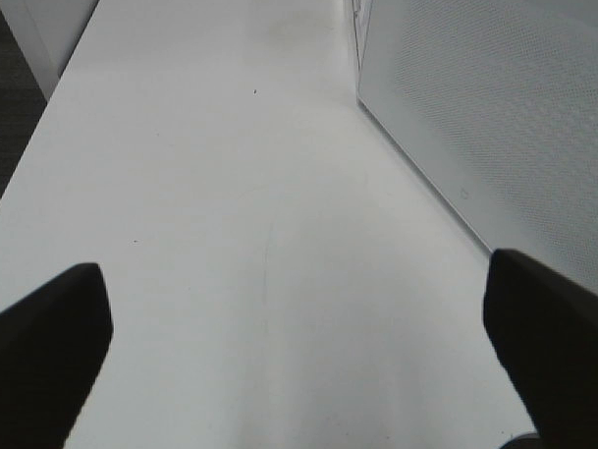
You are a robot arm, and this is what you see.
How far is the perforated door panel at pixel <498, 134> from me, looking through this camera?
a: 36.4 cm b: 9.9 cm c: 69.6 cm d: 19.0 cm
Answer:
a
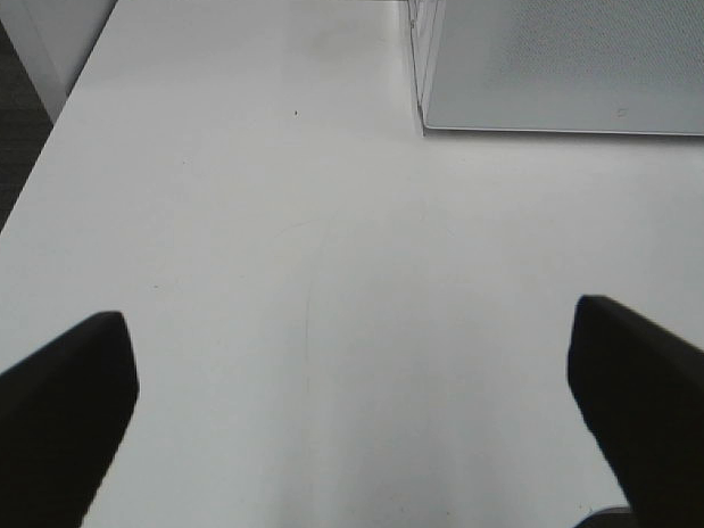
How far is the surface at <516, 286> from me, looking through this camera?
a: 26.7 cm b: 123.1 cm c: 44.4 cm d: 74.0 cm
Answer:
c
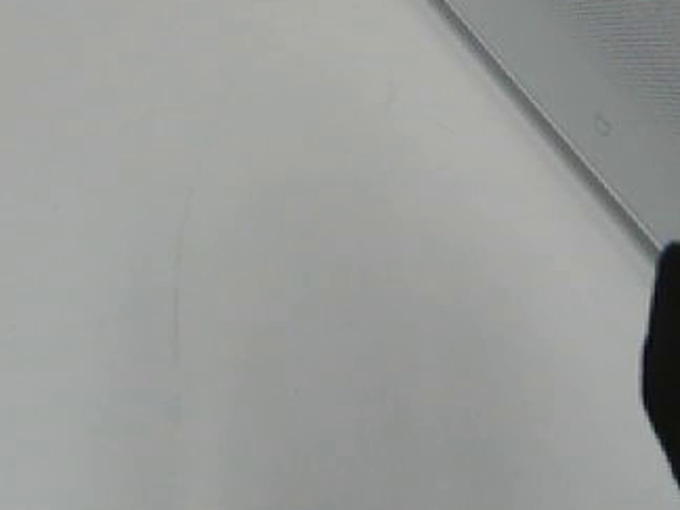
How far is the door at pixel <672, 1> from me, looking through this camera?
a: 37.2 cm b: 54.9 cm
Answer:
a
